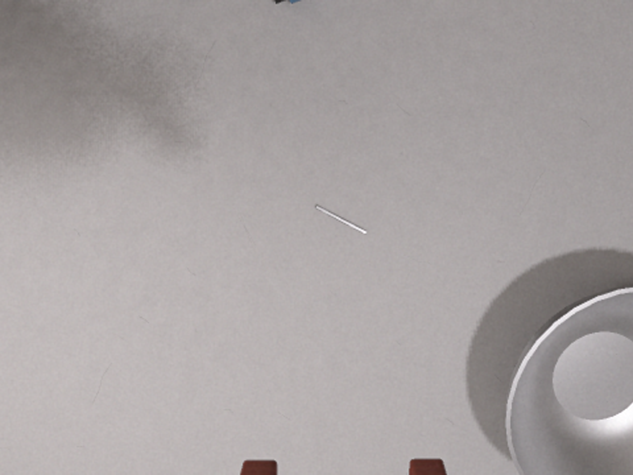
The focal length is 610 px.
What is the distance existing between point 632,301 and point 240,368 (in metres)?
0.285

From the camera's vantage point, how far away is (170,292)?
1.455ft

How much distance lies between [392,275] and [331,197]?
0.235 feet

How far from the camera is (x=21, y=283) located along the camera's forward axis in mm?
443

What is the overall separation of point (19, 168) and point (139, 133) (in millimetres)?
85

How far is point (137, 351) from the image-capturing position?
453 mm

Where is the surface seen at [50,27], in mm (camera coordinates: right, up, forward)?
(-171, 136, 406)

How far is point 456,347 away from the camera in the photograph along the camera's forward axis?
0.451 metres

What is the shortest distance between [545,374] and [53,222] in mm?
370

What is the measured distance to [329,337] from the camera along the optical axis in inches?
17.71

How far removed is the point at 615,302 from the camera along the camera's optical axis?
16.64 inches

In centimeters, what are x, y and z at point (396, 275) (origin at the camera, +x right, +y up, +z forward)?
(5.8, -2.7, 44.0)

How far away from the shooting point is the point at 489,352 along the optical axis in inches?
17.78

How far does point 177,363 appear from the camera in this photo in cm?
45.5

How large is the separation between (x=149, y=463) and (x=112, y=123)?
25.4 centimetres

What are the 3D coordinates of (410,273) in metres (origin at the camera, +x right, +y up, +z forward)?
(0.068, -0.026, 0.439)

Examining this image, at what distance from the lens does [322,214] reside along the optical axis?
0.431 m

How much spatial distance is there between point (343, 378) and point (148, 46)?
10.57 inches
